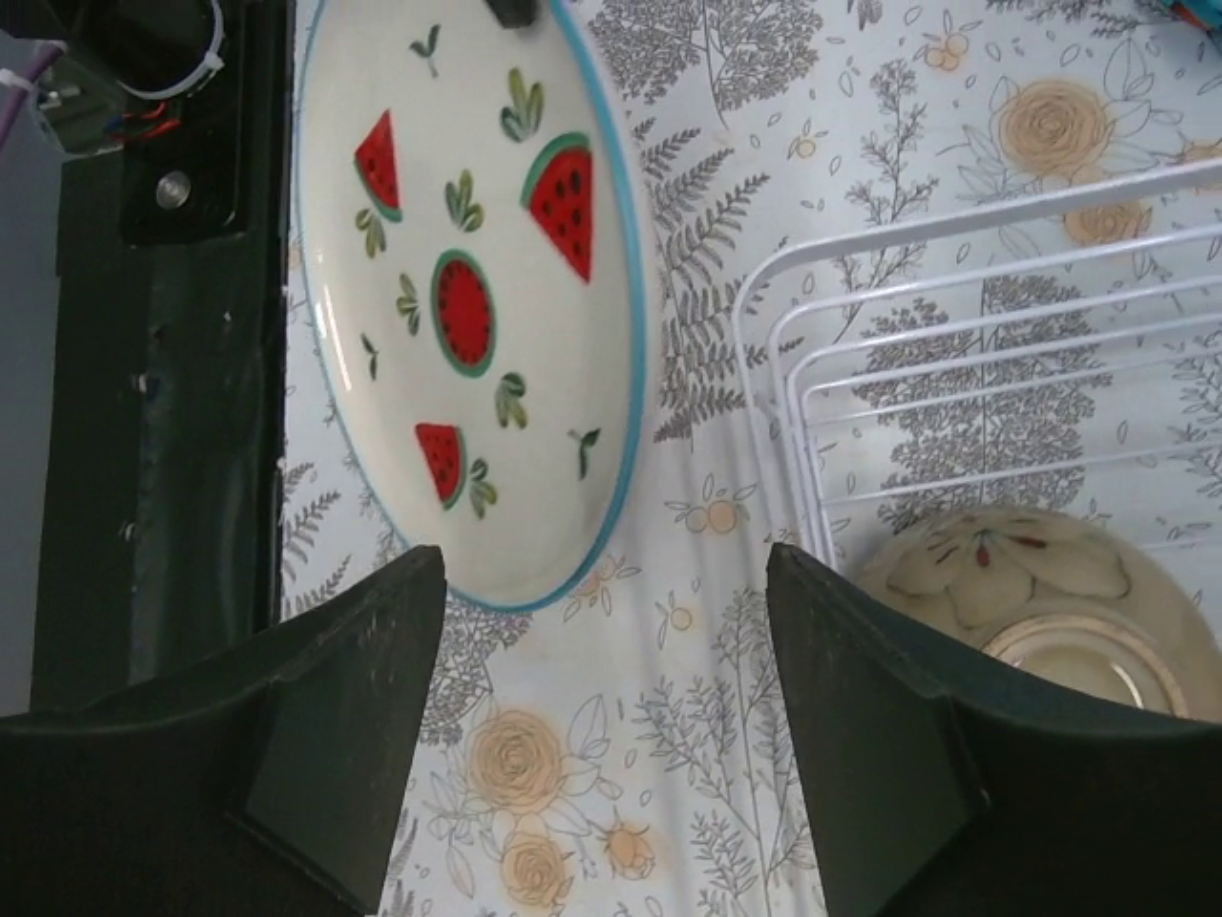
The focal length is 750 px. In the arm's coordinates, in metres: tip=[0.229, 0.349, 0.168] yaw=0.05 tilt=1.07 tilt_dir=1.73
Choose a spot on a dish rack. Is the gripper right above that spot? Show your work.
Dish rack: at (1037, 381)
Going straight down, the gripper lands at: (686, 584)
Gap right in the image ≈ 0.132 m
Gap up in the image ≈ 0.074 m
Image right, in the arm's axes = (cos(yaw), sin(yaw)) = (cos(0.05), sin(0.05)) = (0.999, 0.050)
Image up, in the arm's axes = (-sin(yaw), cos(yaw)) = (-0.050, 0.999)
Move = gap right × image right + gap up × image up = 0.132 × (0.999, 0.050) + 0.074 × (-0.050, 0.999) = (0.128, 0.081) m
Goal = tip + move = (0.229, 0.349) + (0.128, 0.081) = (0.357, 0.430) m
Distance to move = √(0.128² + 0.081²) = 0.151 m
Lined up (within 0.02 m)? 0.151 ≥ 0.02, so no
